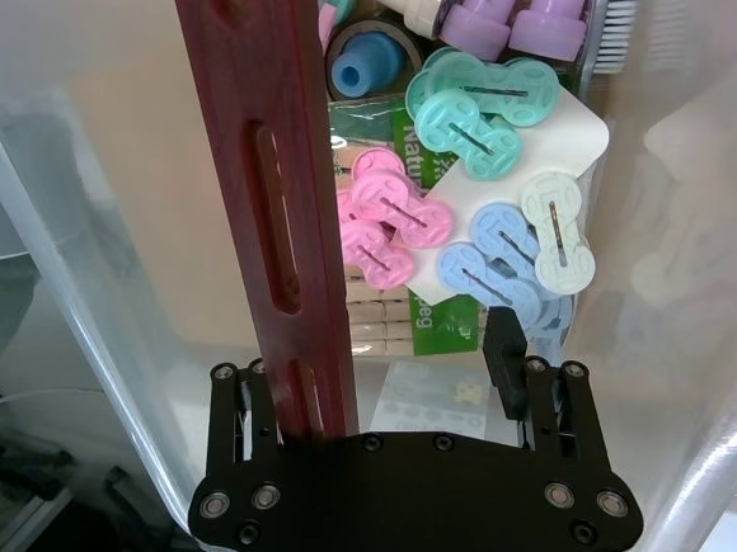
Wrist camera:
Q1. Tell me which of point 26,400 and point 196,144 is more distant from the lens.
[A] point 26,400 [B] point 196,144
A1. A

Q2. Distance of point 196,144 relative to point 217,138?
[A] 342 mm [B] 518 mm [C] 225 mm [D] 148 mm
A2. C

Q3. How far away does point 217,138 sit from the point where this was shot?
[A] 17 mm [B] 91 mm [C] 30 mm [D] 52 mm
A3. B

